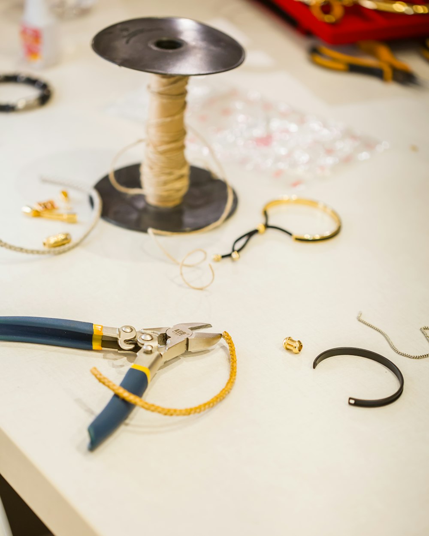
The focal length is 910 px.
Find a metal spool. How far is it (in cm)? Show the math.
Position in the image: (167, 60)
Edge pixels: (164, 229), (169, 17)
Size in the image = √((169 − 164)² + (229 − 17)²) = 212 px
Physical size ≈ 13.5 cm
Depth = focal length × physical size / size in the image = 910 × 13.5 / 212 = 57.9 cm
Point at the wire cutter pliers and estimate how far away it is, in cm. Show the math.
Position in the image: (366, 64)
Edge pixels: (309, 51), (418, 78)
Size in the image = √((418 − 309)² + (78 − 51)²) = 112 px
Physical size ≈ 9.9 cm
Depth = focal length × physical size / size in the image = 910 × 9.9 / 112 = 80.4 cm
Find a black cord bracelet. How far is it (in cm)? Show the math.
Position in the image: (293, 235)
Edge pixels: (212, 255), (334, 210)
Size in the image = √((334 − 212)² + (255 − 210)²) = 130 px
Physical size ≈ 8.5 cm
Depth = focal length × physical size / size in the image = 910 × 8.5 / 130 = 59.5 cm
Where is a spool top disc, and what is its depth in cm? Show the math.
Position in the image: (168, 46)
Edge pixels: (93, 40), (243, 53)
Size in the image = √((243 − 93)² + (53 − 40)²) = 151 px
Physical size ≈ 9.2 cm
Depth = focal length × physical size / size in the image = 910 × 9.2 / 151 = 55.4 cm
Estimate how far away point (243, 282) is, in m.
0.56
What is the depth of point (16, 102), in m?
0.69
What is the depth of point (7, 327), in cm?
49.4
